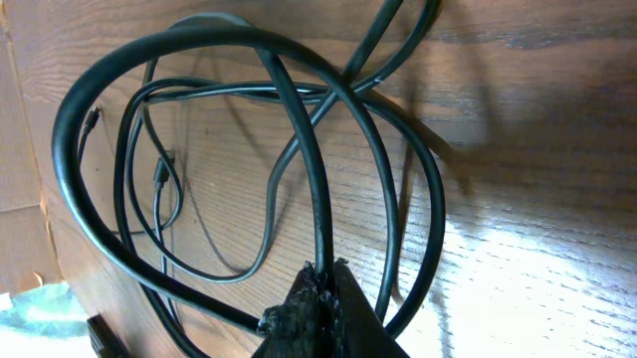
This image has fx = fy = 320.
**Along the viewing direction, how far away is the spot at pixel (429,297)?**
5.0 inches

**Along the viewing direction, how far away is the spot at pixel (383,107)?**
4.8 inches

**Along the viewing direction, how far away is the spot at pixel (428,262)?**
4.7 inches

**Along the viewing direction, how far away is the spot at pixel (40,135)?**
26.2 inches

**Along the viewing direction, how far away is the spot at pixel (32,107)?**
26.4 inches

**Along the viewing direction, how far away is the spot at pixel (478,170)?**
4.2 inches

